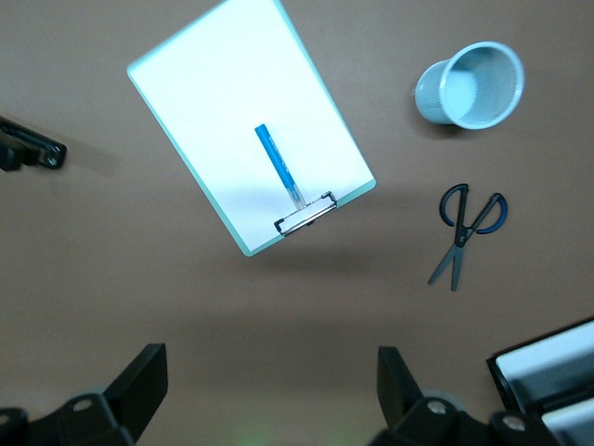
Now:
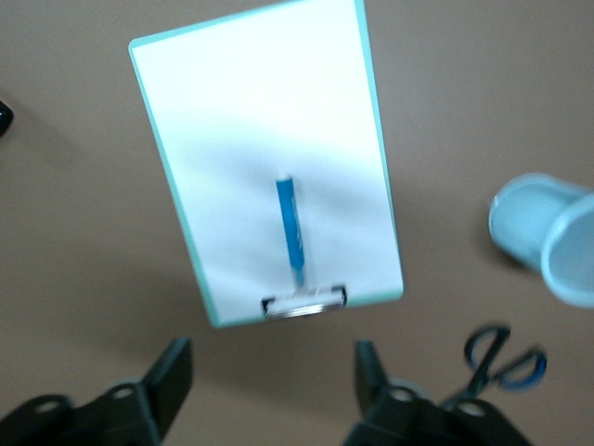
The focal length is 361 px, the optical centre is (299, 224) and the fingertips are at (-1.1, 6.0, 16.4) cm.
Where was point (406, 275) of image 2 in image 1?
[373, 167]
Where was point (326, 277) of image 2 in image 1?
[315, 190]
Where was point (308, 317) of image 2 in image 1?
[313, 225]
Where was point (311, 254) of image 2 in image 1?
[297, 175]
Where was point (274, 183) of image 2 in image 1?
[253, 131]
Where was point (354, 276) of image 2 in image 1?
[334, 182]
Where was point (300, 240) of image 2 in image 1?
[285, 166]
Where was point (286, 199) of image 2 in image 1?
[265, 138]
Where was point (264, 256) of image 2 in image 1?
[266, 190]
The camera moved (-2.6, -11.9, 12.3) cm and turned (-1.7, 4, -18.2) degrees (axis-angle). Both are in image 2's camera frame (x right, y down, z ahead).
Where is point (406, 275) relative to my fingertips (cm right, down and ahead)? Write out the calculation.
Same point in image 1: (373, 167)
Lens distortion: small
Without the rotation = (373, 167) rotated by (1.7, -4, 18.2) degrees = (363, 179)
Disparity in y = 179 - 275 = -96 px
Pixels from centre = 179 - 224 = -45 px
Depth = (focal length · move down - pixels from centre · move ahead) / disparity = (361 · (-11.9) - (-45) · 12.3) / (-96) = (-4295.9 - (-553.5)) / (-96) = -3742.4 / (-96) = 39.0 cm
Right of the camera = (x - centre x) · depth / focal length = (406 - 299) · 39.0 / 361 = 11.6 cm
Down from the camera = (y - centre y) · depth / focal length = (275 - 224) · 39.0 / 361 = 5.5 cm
Offset = (right, down, depth) - fingertips = (11.6, 5.5, 39.0) - (-1.1, 6.0, 16.4) = (12.7, -0.5, 22.6) cm
Is that point where the fingertips would close? no
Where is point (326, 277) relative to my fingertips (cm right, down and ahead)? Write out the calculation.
Same point in image 1: (315, 190)
Lens distortion: small
Without the rotation = (315, 190) rotated by (1.7, -4, 18.2) degrees = (302, 182)
Disparity in y = 182 - 277 = -95 px
Pixels from centre = 182 - 224 = -42 px
Depth = (focal length · move down - pixels from centre · move ahead) / disparity = (361 · (-11.9) - (-42) · 12.3) / (-95) = (-4295.9 - (-516.6)) / (-95) = -3779.3 / (-95) = 39.8 cm
Right of the camera = (x - centre x) · depth / focal length = (326 - 299) · 39.8 / 361 = 3.0 cm
Down from the camera = (y - centre y) · depth / focal length = (277 - 224) · 39.8 / 361 = 5.8 cm
Offset = (right, down, depth) - fingertips = (3.0, 5.8, 39.8) - (-1.1, 6.0, 16.4) = (4.1, -0.2, 23.4) cm
Is that point where the fingertips would close? no
